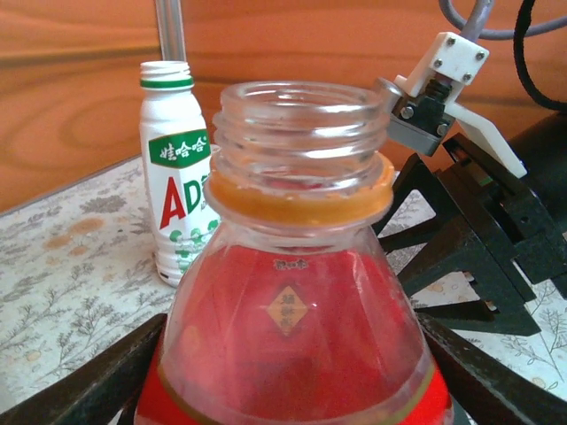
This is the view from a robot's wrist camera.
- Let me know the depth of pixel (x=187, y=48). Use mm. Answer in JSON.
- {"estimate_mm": 723}
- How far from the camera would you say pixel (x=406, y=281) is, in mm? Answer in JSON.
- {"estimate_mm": 173}
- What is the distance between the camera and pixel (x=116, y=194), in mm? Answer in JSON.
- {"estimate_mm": 519}
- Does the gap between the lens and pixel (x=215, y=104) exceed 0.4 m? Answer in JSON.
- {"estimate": true}
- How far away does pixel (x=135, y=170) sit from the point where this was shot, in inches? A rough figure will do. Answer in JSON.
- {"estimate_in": 24}
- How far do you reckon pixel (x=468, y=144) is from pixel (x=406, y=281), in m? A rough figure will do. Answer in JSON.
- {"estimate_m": 0.09}
